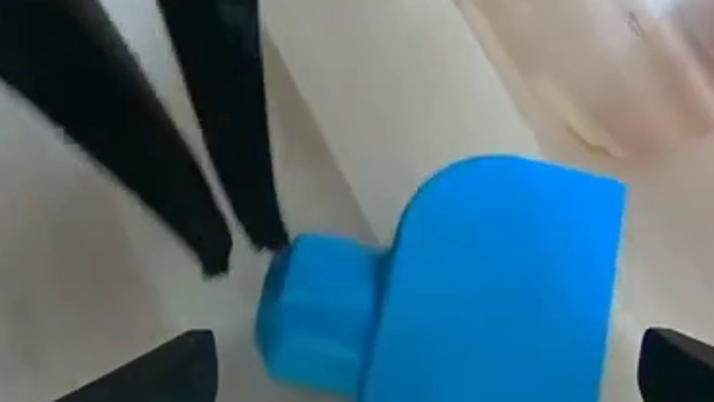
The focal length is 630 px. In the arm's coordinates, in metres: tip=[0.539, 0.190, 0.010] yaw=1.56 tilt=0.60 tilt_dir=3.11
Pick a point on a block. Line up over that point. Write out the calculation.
Block: pixel (495, 376)
Going straight down, the gripper lands at: (445, 360)
Offset right in the image ≈ 0.005 m
Offset up in the image ≈ -0.004 m
Image right, in the arm's axes = (cos(yaw), sin(yaw)) = (cos(1.56), sin(1.56)) = (0.011, 1.000)
Image up, in the arm's axes = (-sin(yaw), cos(yaw)) = (-1.000, 0.011)
Move = offset right × image right + offset up × image up = 0.005 × (0.011, 1.000) + (-0.004) × (-1.000, 0.011) = (0.004, 0.005) m
Target = tip + move = (0.539, 0.190) + (0.004, 0.005) = (0.543, 0.195) m
Length of the move = √(0.004² + 0.005²) = 0.006 m
Lined up to begin with (within 0.02 m)? 0.006 < 0.02, so yes
